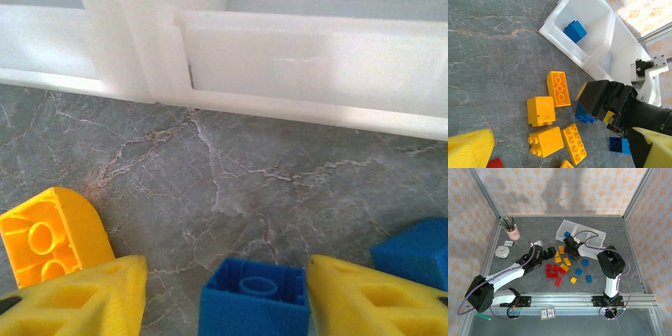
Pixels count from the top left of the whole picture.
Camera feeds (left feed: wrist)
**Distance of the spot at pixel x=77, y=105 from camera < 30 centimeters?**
yes

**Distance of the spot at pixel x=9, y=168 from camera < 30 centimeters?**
yes

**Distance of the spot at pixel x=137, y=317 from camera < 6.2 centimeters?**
no

